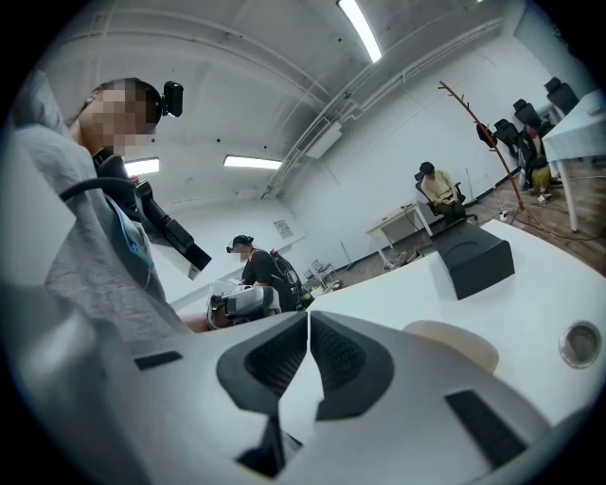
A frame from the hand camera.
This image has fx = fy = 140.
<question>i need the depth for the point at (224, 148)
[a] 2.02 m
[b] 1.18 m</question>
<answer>a</answer>
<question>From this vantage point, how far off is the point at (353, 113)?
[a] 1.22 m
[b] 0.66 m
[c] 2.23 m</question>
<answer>c</answer>
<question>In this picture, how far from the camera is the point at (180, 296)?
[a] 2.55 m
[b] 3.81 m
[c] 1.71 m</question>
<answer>c</answer>
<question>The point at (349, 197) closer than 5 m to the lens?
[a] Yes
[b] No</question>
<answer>a</answer>
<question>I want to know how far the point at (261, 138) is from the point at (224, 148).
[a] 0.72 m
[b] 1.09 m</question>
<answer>a</answer>
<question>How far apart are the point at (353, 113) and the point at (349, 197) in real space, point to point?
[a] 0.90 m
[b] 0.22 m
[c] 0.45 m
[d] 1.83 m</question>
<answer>d</answer>
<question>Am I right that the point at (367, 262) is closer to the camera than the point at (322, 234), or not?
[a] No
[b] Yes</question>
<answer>b</answer>
